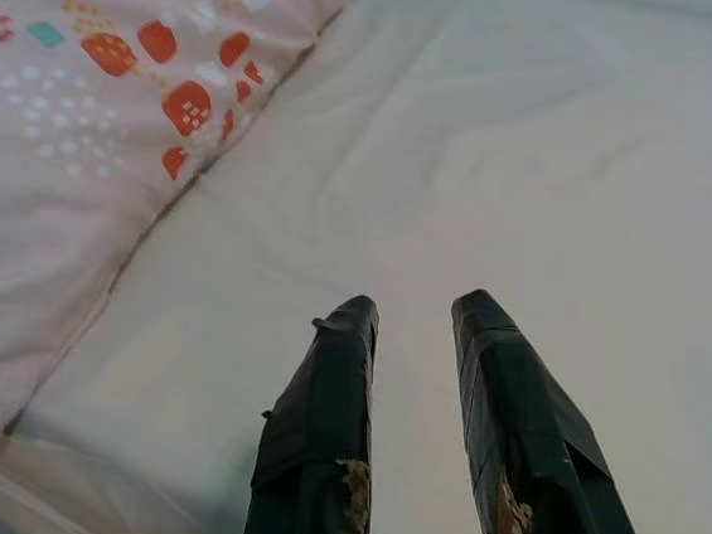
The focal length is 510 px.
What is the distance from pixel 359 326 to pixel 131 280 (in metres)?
0.272

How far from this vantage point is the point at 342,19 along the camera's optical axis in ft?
2.146

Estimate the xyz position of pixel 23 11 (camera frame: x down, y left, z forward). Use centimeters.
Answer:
(-14.3, 18.6, 28.4)

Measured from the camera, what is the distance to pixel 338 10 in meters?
0.678

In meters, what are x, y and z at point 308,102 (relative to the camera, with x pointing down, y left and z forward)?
(-0.157, 0.046, 0.486)

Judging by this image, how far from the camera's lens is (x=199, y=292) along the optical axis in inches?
12.22

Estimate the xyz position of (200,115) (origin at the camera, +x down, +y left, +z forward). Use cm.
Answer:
(-11.5, 11.7, 38.4)

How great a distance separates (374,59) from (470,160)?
0.216 metres

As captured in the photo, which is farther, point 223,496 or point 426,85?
point 426,85

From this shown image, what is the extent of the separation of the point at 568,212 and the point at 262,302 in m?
0.227

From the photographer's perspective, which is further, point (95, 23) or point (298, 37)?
point (298, 37)

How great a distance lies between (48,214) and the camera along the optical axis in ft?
0.896

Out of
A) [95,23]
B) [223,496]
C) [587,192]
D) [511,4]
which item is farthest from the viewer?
[511,4]

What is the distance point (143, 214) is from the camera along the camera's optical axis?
34.3cm

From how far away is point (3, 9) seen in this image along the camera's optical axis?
0.277m

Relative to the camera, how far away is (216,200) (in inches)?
14.82

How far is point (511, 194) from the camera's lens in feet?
1.248

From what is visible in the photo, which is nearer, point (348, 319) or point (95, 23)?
point (348, 319)

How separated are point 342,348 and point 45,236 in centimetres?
25.5

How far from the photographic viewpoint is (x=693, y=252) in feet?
1.113

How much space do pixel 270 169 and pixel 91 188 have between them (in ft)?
0.468

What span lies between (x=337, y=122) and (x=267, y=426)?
0.412 m

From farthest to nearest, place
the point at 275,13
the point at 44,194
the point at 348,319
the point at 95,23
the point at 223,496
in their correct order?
the point at 275,13
the point at 95,23
the point at 44,194
the point at 223,496
the point at 348,319
